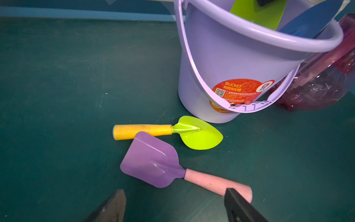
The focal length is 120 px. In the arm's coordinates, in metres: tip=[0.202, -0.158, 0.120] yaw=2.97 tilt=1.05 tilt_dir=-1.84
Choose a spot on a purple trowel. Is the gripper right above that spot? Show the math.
Purple trowel: pixel (151, 159)
Going straight down, the gripper lands at: (163, 198)
Error right in the picture ≈ -0.022 m
Error up in the picture ≈ 0.050 m
Picture right, in the arm's axes = (cos(yaw), sin(yaw)) = (cos(2.97), sin(2.97)) = (-0.985, 0.171)
Picture up, in the arm's axes = (-sin(yaw), cos(yaw)) = (-0.171, -0.985)
Move = error right × picture right + error up × picture up = -0.022 × (-0.985, 0.171) + 0.050 × (-0.171, -0.985) = (0.013, -0.053) m
Goal = tip + move = (0.202, -0.158) + (0.013, -0.053) = (0.215, -0.211) m
Distance to move = √(0.013² + (-0.053)²) = 0.055 m
Lined up (within 0.02 m)? 0.055 ≥ 0.02, so no
